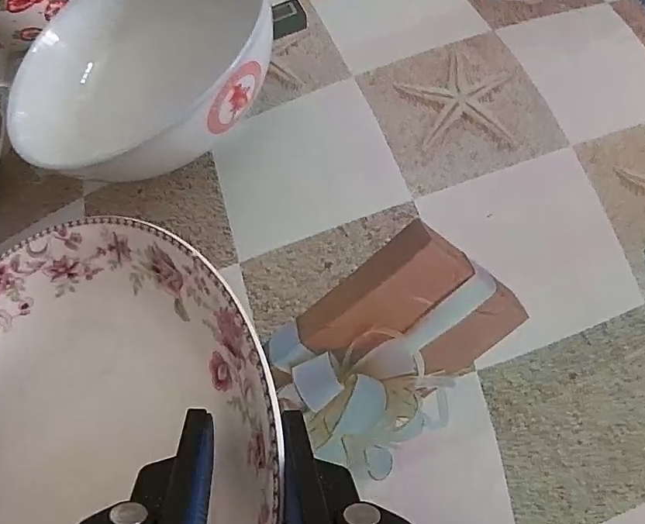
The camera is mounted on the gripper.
Which is further into the scene, the spot at (595, 484) or the spot at (436, 209)?
The spot at (436, 209).
Could you estimate how far the spot at (550, 315) is from the camera, in centimeters?
14.3 cm.
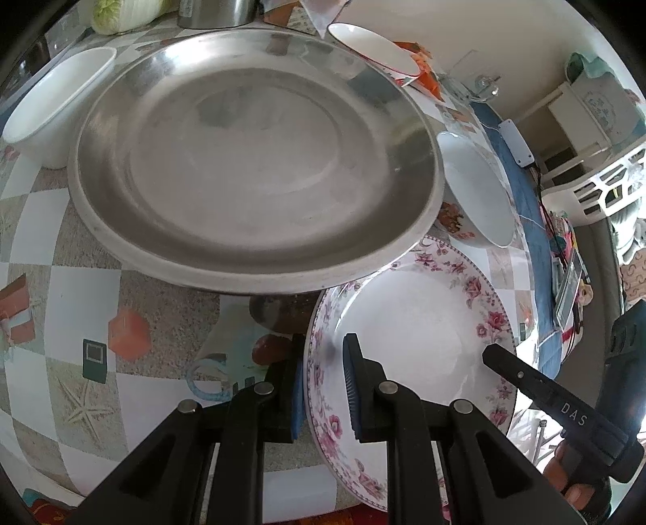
Which is further into the scene, the spot at (221, 290) or the spot at (514, 319)?
The spot at (514, 319).
Could you estimate how far the spot at (128, 347) is from the camera, in centimeters?
10.7 cm.
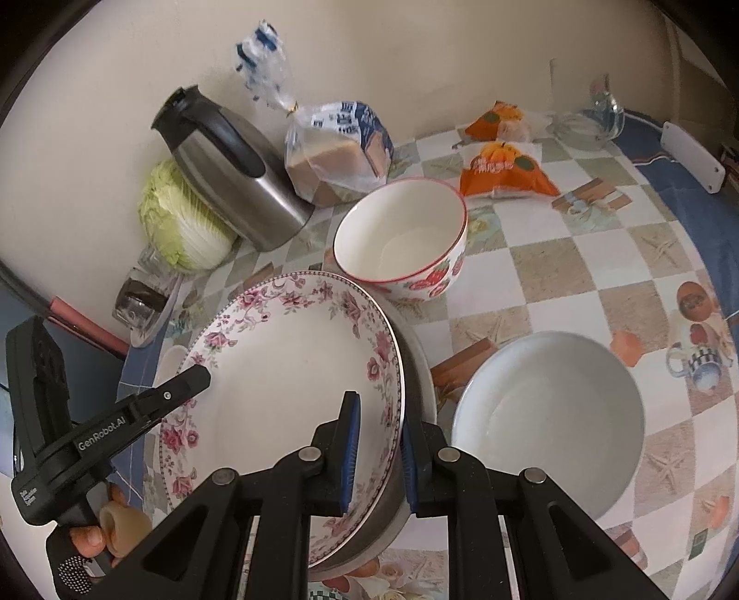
Which is further into the scene, the spot at (250, 212) or the spot at (433, 356)?
The spot at (250, 212).
Could you estimate how far the spot at (350, 313) is from the camera, in centimeters?
14.9 cm.
